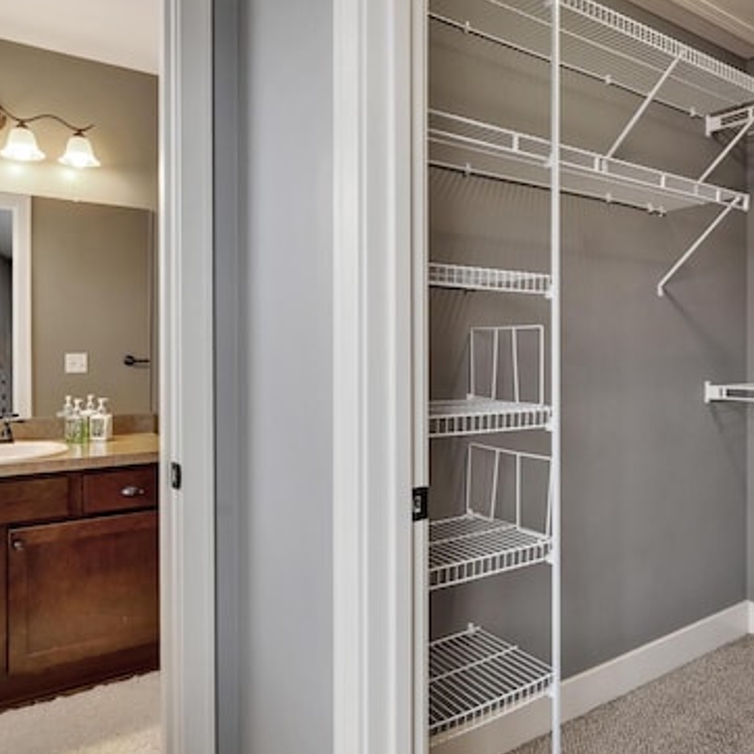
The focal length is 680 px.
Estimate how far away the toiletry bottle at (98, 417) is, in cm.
300.0
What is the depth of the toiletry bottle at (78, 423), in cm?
295.1
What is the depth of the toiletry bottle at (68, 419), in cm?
299.7
